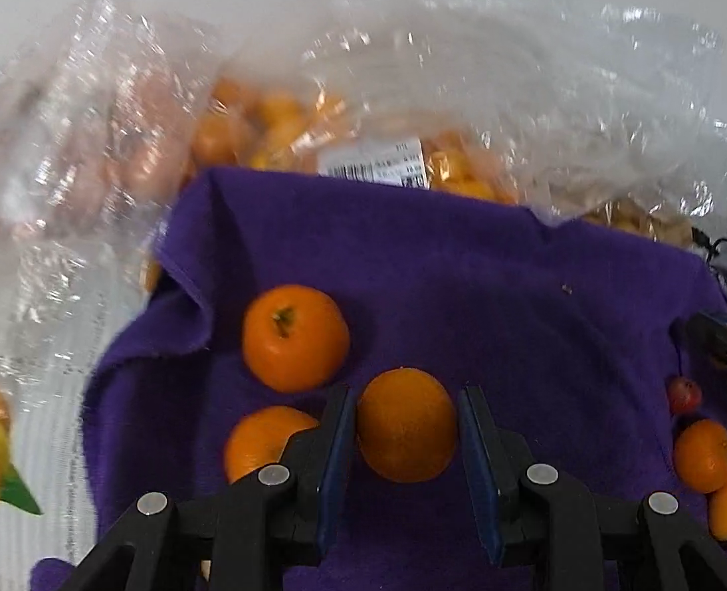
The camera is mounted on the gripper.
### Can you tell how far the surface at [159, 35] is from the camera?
165 mm

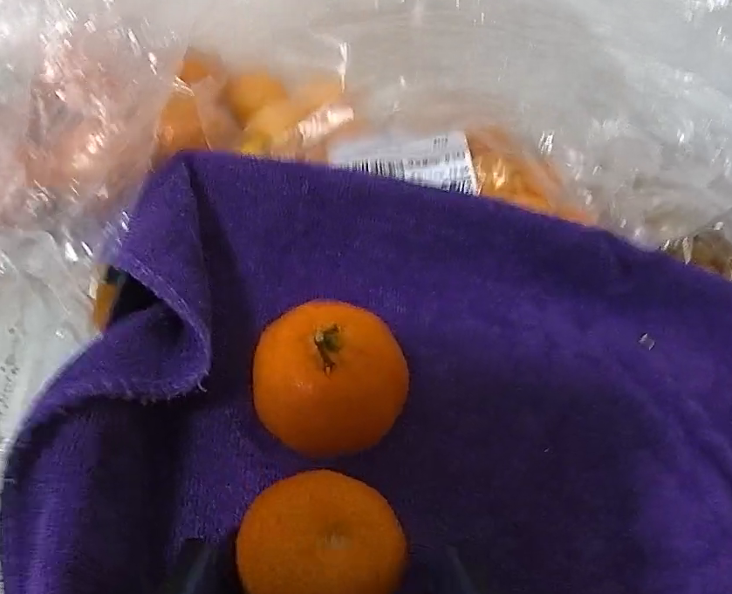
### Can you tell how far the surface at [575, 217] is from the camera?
210 mm

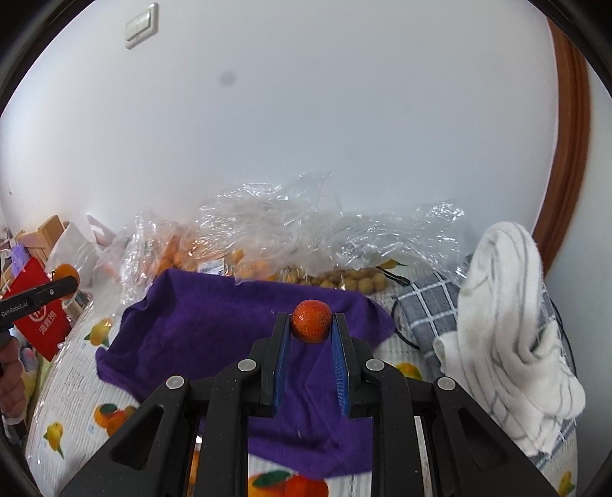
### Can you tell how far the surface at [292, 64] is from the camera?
246 mm

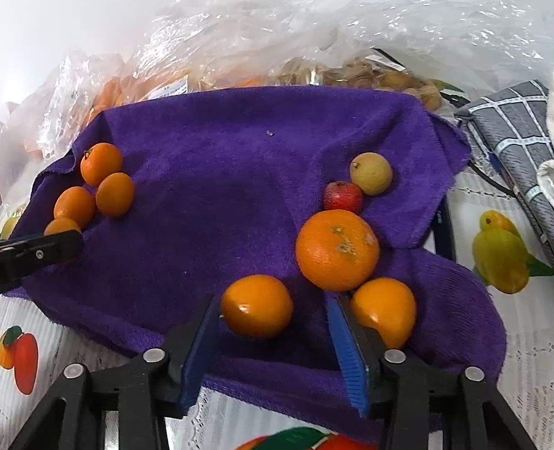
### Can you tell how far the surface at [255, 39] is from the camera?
228 mm

